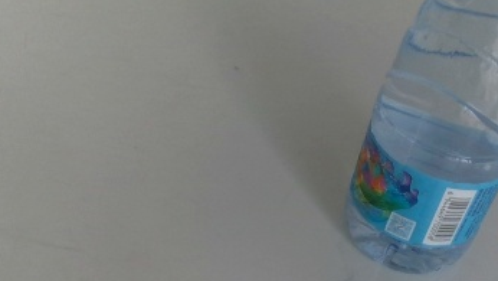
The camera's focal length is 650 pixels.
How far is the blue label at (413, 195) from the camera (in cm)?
28.8
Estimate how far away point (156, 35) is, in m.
0.421
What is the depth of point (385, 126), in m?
0.275
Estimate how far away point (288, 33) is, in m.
0.459
